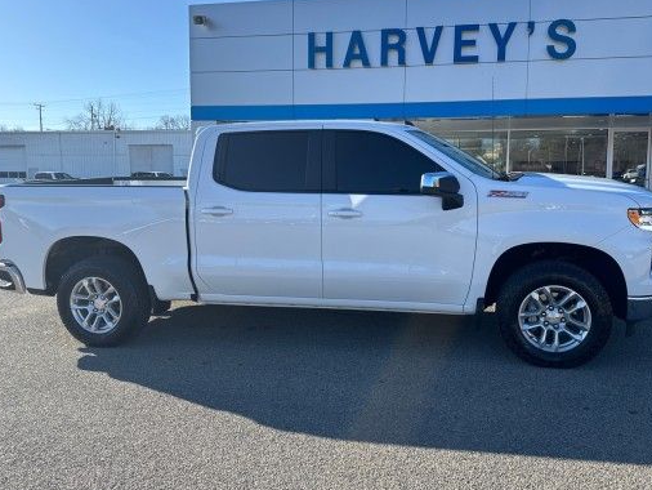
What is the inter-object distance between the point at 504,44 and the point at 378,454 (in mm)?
12878

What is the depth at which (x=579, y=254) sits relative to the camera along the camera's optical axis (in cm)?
480

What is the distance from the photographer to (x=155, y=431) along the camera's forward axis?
390cm

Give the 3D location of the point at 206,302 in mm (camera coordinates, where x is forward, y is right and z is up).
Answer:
(5562, -1103, -531)

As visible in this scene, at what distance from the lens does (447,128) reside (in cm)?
1660

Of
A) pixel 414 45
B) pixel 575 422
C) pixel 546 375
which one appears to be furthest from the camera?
pixel 414 45

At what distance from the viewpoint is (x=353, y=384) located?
458cm

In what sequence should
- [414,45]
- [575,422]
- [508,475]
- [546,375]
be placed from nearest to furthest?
[508,475]
[575,422]
[546,375]
[414,45]

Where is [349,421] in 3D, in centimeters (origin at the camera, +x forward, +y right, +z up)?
(396, 16, -117)

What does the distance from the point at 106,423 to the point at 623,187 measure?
4.34 m

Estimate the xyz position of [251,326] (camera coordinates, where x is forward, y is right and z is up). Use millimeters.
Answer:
(6246, -770, -855)

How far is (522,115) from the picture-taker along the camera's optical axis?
14308 mm

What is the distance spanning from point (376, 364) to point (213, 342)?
5.58 ft

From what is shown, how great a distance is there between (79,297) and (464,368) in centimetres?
361

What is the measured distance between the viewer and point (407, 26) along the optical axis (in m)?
14.7

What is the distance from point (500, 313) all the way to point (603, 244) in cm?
98

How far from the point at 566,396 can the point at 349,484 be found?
6.29ft

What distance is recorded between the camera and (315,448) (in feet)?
11.9

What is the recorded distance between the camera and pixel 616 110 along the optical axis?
13639 millimetres

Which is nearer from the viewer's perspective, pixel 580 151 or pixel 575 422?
pixel 575 422

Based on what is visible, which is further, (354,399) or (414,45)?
(414,45)

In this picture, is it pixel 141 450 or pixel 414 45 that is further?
pixel 414 45

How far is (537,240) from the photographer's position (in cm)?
463
